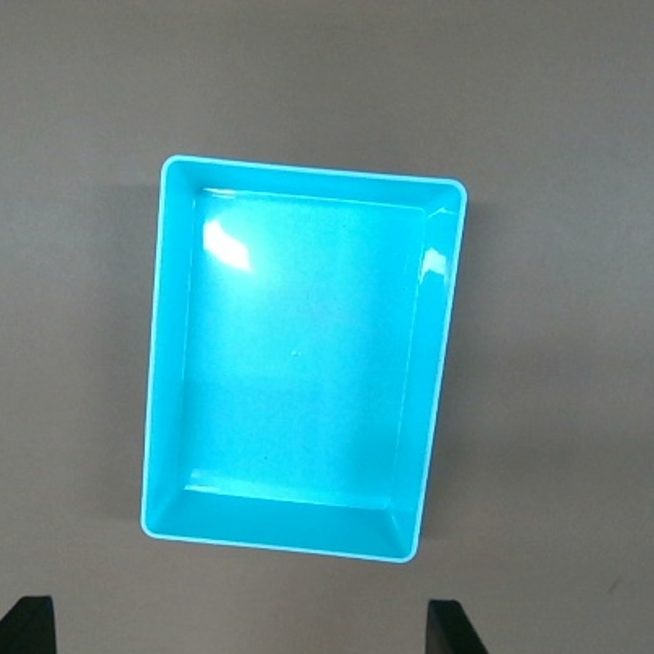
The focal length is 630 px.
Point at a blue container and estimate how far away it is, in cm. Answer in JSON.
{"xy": [305, 280], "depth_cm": 60.7}
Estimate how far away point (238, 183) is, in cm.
55.6
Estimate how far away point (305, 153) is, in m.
0.586
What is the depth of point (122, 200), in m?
0.598
